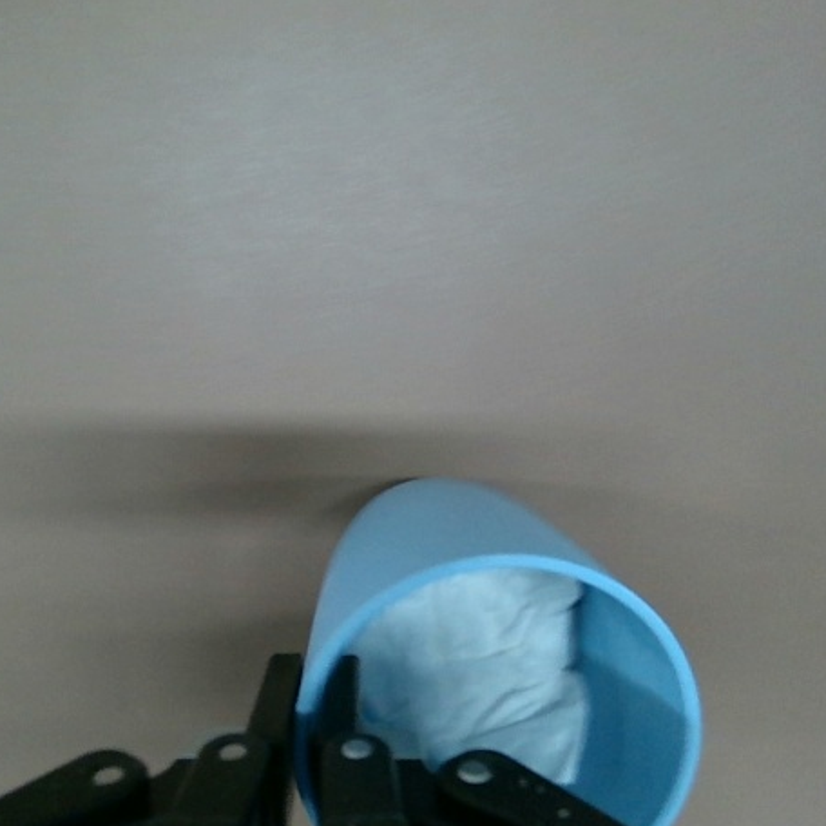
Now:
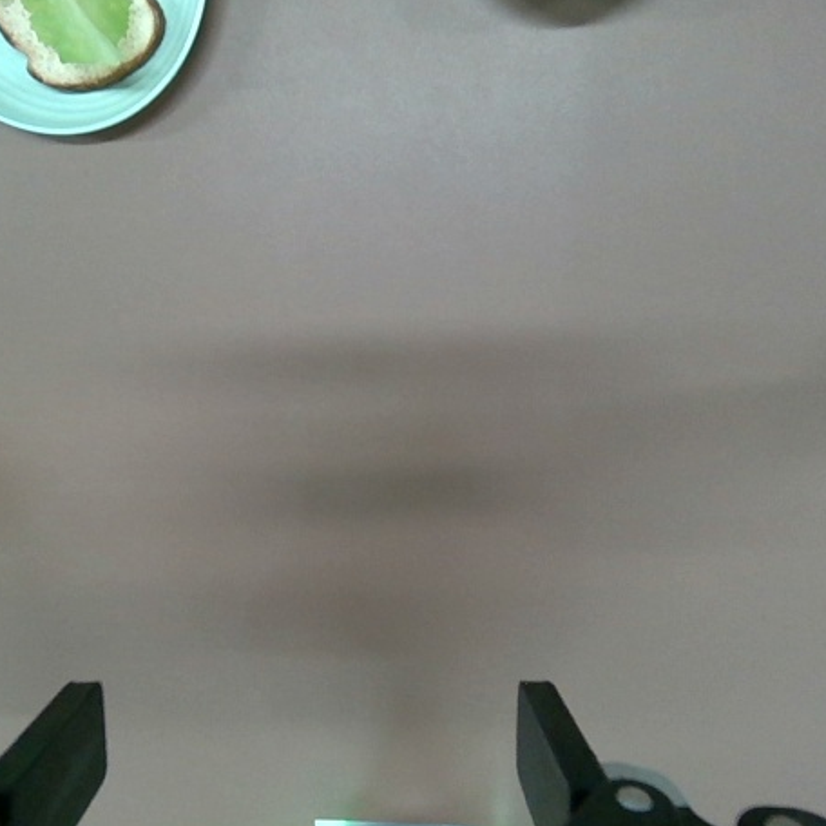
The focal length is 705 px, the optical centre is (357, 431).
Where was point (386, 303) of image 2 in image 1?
[420, 409]
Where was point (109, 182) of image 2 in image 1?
out of view
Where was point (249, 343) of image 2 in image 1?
[115, 474]
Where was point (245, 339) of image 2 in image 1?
[107, 466]
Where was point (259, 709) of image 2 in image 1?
out of view
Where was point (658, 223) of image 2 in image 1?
out of view
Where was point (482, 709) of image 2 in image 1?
out of view
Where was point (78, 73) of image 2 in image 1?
out of view
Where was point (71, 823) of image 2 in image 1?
on the gripper
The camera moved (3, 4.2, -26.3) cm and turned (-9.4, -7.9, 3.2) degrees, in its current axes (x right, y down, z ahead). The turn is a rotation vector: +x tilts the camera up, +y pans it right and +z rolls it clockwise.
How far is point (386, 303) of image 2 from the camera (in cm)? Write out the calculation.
In image 1: (420, 409)
Lens distortion: small
Without the rotation = (420, 409) rotated by (9.4, 7.9, -3.2) degrees = (518, 283)
Parallax in x = 518 − 386 = 132 px
Pixels from centre = 518 − 357 = 161 px
Depth = (focal length × move right − pixels from centre × move ahead) ÷ parallax = (705 × 3 − 161 × (-26.3)) ÷ 132 = (2115 − (-4234.3)) ÷ 132 = 6349.3 ÷ 132 = 48.1 cm
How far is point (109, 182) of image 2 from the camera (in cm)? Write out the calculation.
In image 1: out of view, so can't triangulate
Depth ≈ 47.1 cm
